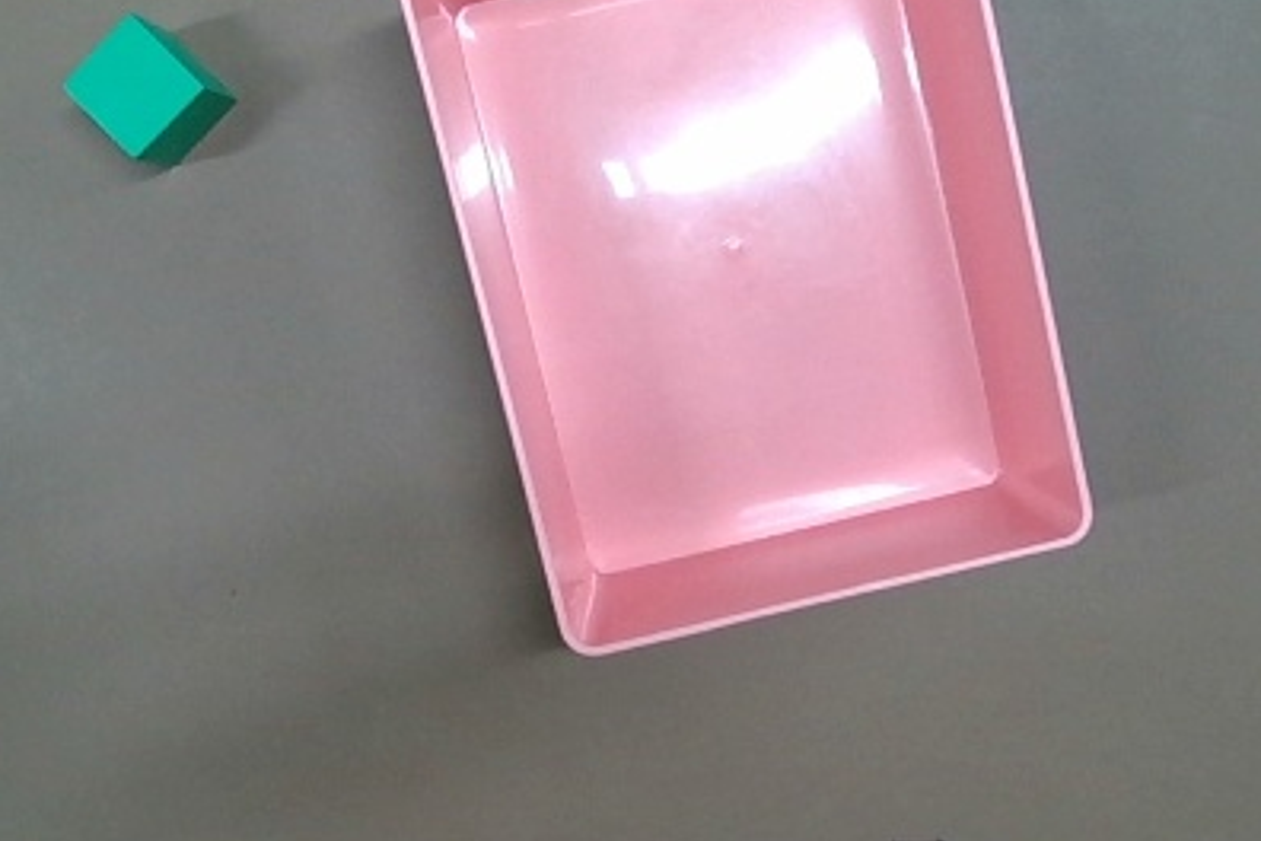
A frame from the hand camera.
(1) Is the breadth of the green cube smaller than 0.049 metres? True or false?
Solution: false
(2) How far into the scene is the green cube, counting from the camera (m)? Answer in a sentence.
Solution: The green cube appears at a camera distance of 0.576 metres.
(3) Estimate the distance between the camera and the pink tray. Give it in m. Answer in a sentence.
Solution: In camera coordinates, the pink tray has a depth of 0.613 metres.
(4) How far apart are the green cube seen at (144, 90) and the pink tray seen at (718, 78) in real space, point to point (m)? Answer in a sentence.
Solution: The vector from the green cube seen at (144, 90) to the pink tray seen at (718, 78) has a length of 0.275 metres.
